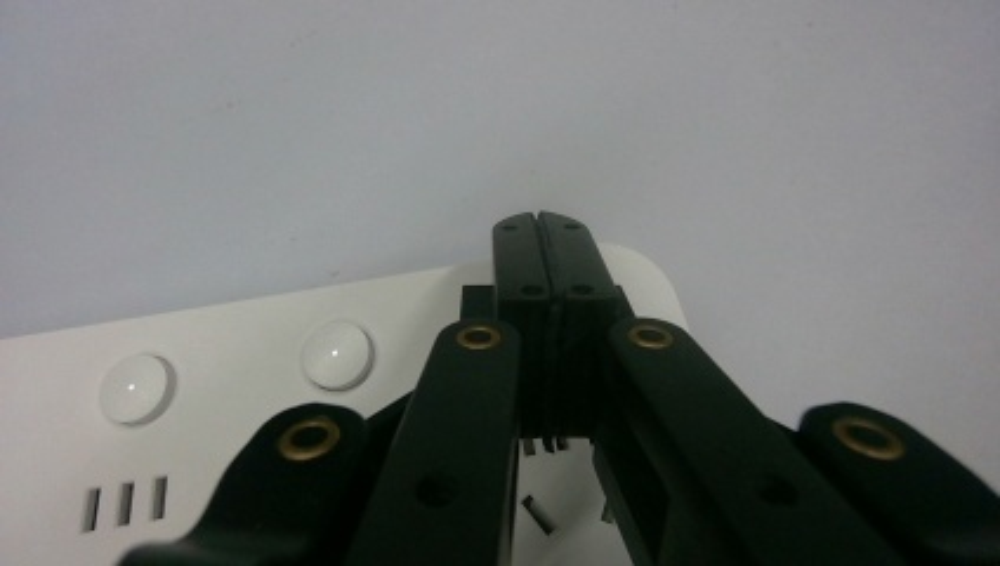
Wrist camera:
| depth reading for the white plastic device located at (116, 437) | 10.4 cm |
